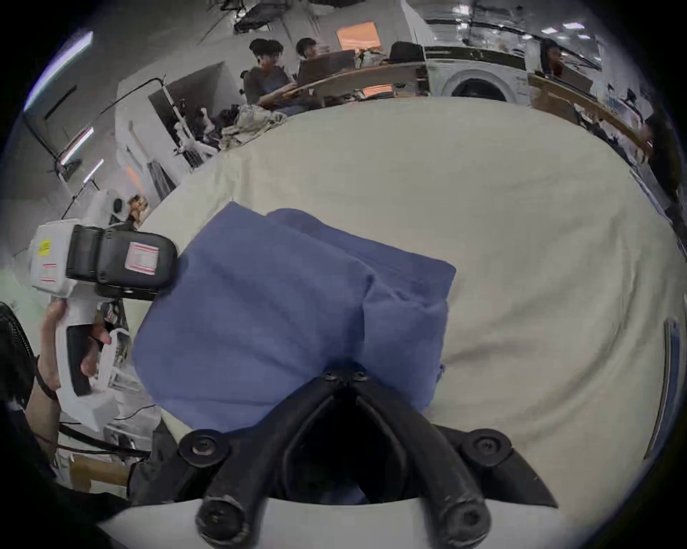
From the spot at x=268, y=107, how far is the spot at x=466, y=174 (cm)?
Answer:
182.5 centimeters
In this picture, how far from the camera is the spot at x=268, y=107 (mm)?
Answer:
1234 millimeters
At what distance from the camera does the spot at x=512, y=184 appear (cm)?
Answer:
15.6 centimeters
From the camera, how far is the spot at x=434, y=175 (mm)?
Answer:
189 millimeters
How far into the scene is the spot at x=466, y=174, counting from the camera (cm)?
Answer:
18.0 centimeters
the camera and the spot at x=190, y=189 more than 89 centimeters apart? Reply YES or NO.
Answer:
NO
